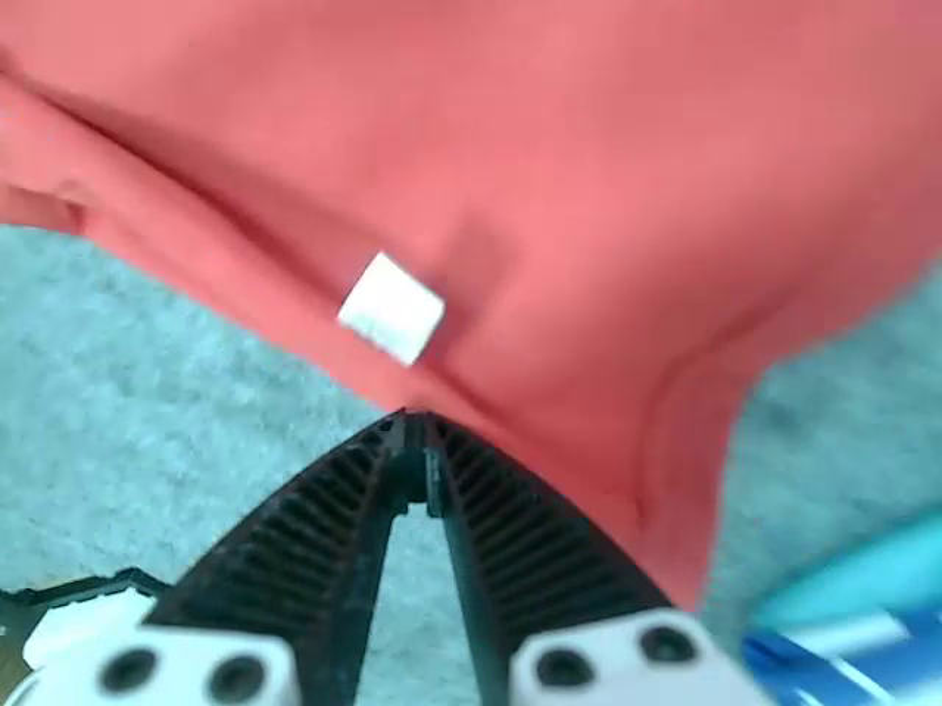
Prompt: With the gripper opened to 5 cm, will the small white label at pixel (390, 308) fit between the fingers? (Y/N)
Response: Y.

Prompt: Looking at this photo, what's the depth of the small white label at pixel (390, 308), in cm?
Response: 13.8 cm.

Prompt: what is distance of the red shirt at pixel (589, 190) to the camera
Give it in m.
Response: 0.122 m.

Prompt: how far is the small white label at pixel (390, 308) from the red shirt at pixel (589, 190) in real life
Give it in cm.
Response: 4.6 cm.

